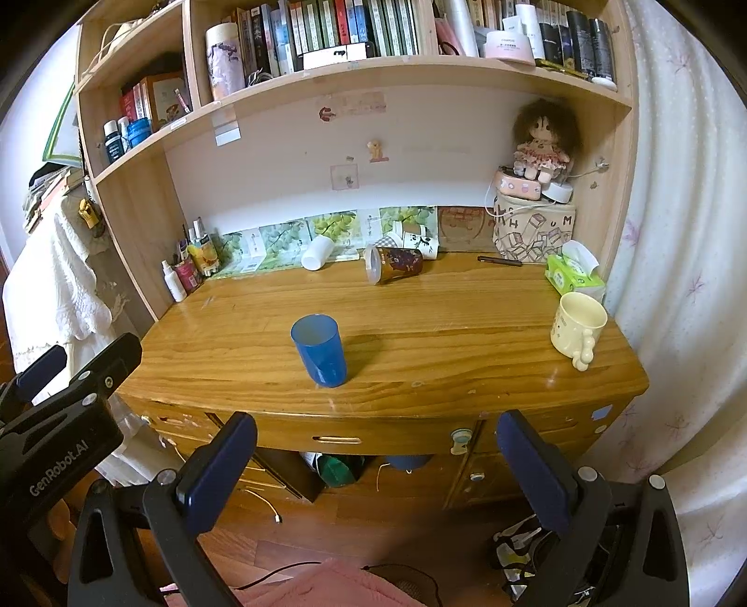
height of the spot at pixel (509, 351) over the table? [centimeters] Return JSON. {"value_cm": 0.0}
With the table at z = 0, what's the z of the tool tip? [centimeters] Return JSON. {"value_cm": 24.3}
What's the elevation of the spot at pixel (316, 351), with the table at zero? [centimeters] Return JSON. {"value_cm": 8.9}
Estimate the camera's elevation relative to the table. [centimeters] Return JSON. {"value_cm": 35.6}
